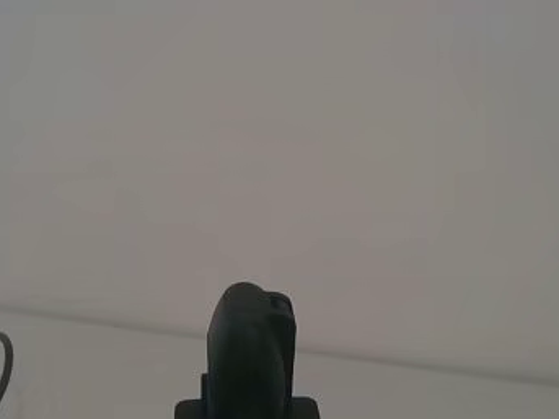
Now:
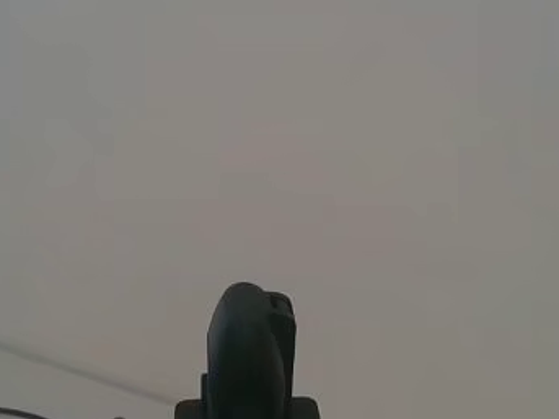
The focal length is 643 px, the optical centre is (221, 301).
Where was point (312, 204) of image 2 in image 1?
[164, 77]
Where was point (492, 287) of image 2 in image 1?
[347, 146]
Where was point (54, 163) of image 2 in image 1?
out of view
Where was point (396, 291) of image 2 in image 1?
[256, 160]
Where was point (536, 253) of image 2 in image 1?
[385, 108]
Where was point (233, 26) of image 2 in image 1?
out of view
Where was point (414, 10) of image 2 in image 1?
out of view
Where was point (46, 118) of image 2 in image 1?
out of view
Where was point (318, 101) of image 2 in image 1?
out of view
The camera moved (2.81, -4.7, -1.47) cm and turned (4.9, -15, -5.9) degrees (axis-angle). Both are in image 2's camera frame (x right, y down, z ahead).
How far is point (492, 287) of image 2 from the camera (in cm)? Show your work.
Match in image 1: (347, 146)
Lens distortion: small
Corrected for the turn = (347, 146) rotated by (-4.9, 15, 5.9) degrees = (546, 215)
Parallax in y = 215 - 287 = -72 px
Pixels from centre = 215 - 301 = -86 px
Depth = (focal length * move down - pixels from centre * move ahead) / parallax = (643 * (-4.7) - (-86) * (-1.47)) / (-72) = (-3022.1 - 126.42) / (-72) = -3148.52 / (-72) = 43.7 cm
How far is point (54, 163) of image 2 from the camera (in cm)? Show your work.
Match in image 1: out of view, so can't triangulate
Estimated depth ≈ 60.0 cm
